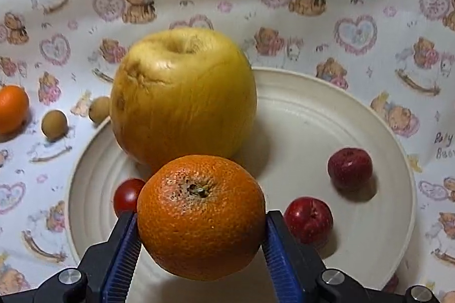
Question: If the gripper ignored the item closer to the image's top edge, which of the large yellow fruit at <183, 95> or the orange at <202, 208> would it pick?
Answer: The orange

Question: Which of the large yellow fruit at <183, 95> or the orange at <202, 208> sits with a smaller gap to the image's lower border?
Answer: The orange

